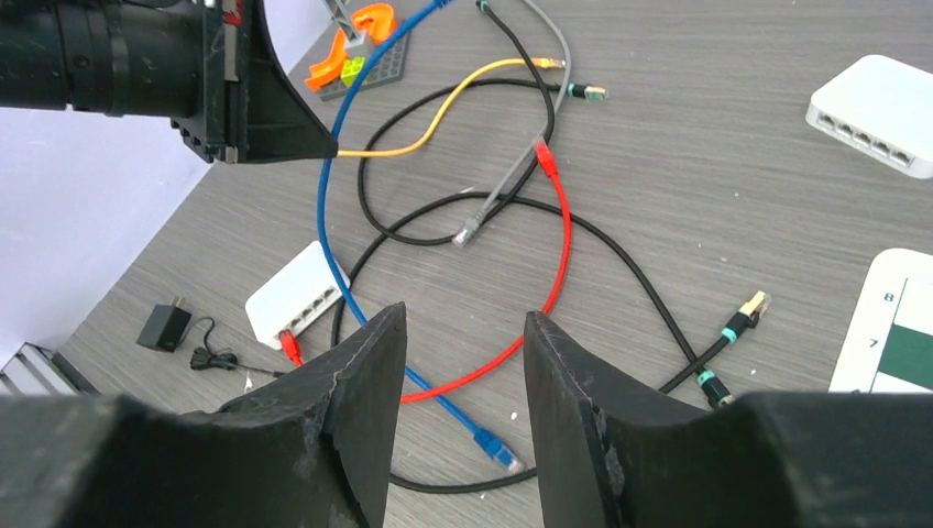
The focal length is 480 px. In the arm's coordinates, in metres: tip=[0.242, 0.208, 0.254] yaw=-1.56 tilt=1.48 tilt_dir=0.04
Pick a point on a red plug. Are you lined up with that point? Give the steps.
Red plug: at (542, 153)
Where the gripper would land, going straight down: (584, 467)
Gap right in the image ≈ 0.004 m
Gap up in the image ≈ 0.275 m
Image right, in the arm's axes = (cos(yaw), sin(yaw)) = (cos(-1.56), sin(-1.56)) = (0.011, -1.000)
Image up, in the arm's axes = (-sin(yaw), cos(yaw)) = (1.000, 0.011)
Move = gap right * image right + gap up * image up = 0.004 * (0.011, -1.000) + 0.275 * (1.000, 0.011) = (0.275, -0.001) m
Goal = tip + move = (0.242, 0.208) + (0.275, -0.001) = (0.517, 0.207) m
Distance to move = sqrt(0.275^2 + (-0.001)^2) = 0.275 m
Lined up (within 0.02 m)? 0.275 >= 0.02, so no
